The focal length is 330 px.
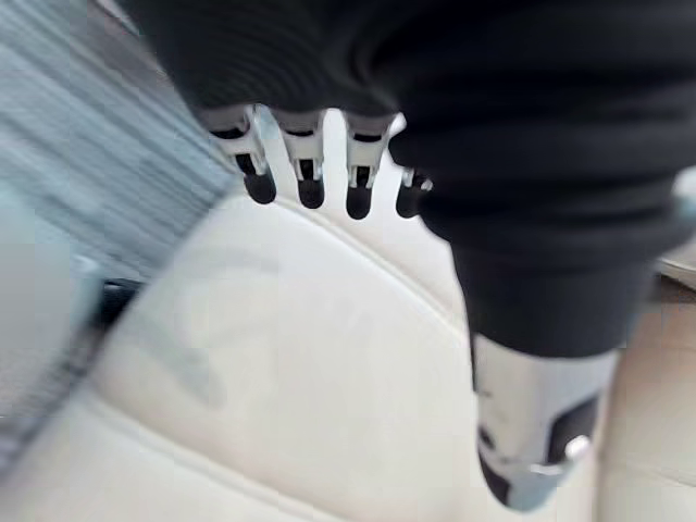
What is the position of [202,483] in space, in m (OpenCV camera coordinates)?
(-0.079, 0.108, 0.168)

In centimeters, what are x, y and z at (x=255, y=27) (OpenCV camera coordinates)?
(-1.7, -4.1, 5.6)

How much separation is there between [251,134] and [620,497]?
1.921 ft

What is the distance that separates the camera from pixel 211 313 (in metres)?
0.190

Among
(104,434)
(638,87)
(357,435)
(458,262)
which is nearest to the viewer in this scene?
(638,87)

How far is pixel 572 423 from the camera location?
66mm

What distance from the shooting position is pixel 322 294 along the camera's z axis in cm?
22.1

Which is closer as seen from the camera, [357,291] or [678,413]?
[357,291]

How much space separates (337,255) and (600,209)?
0.194 metres

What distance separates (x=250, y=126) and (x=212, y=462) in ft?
0.543

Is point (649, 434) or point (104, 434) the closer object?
point (104, 434)

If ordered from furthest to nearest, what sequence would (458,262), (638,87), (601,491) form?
(601,491)
(458,262)
(638,87)

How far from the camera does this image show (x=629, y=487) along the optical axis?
0.418 m

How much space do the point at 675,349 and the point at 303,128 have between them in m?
0.617

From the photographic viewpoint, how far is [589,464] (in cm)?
39.0

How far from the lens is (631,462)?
430 millimetres

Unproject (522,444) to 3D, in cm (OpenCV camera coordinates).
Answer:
(3.6, 3.8, 7.2)

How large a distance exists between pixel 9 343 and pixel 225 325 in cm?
14.3

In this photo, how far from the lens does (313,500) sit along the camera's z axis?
0.643 feet

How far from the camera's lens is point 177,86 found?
0.079 m

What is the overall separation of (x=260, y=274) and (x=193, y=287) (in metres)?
0.039

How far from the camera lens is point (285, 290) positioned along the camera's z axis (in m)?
0.208

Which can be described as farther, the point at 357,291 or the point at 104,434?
the point at 357,291
